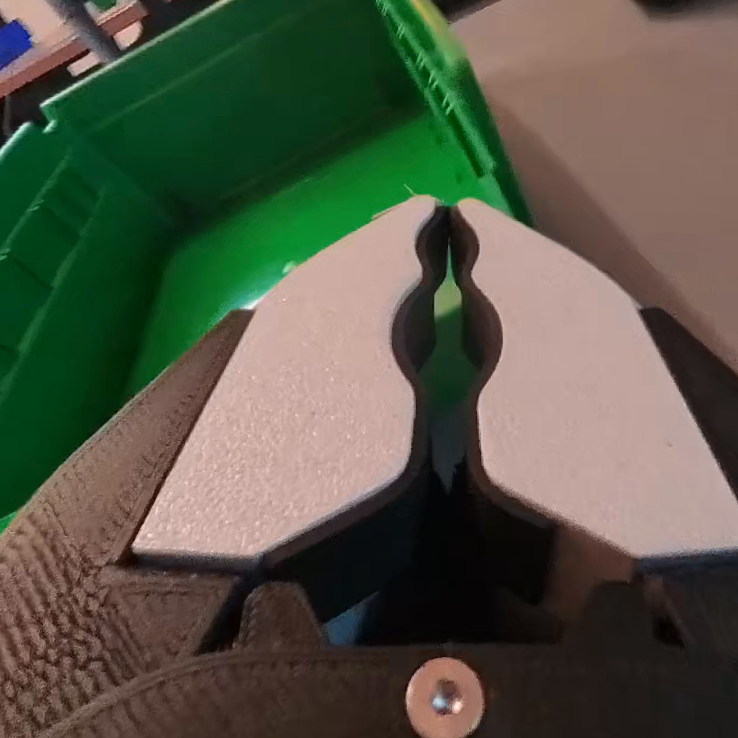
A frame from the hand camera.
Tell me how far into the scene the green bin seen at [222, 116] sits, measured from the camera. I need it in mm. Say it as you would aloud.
three hundred ninety-nine millimetres

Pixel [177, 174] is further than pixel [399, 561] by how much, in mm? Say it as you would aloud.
three hundred forty-two millimetres

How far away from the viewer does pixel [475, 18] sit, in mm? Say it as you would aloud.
four hundred thirty-five millimetres

